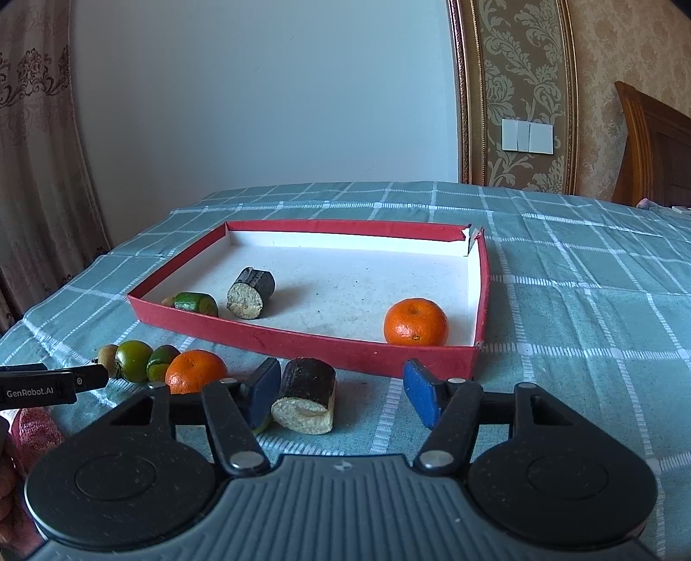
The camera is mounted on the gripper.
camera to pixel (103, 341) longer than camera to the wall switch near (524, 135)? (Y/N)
N.
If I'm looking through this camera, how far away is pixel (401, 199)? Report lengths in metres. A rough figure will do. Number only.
0.55
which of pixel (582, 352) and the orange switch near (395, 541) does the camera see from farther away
Orange switch not found.
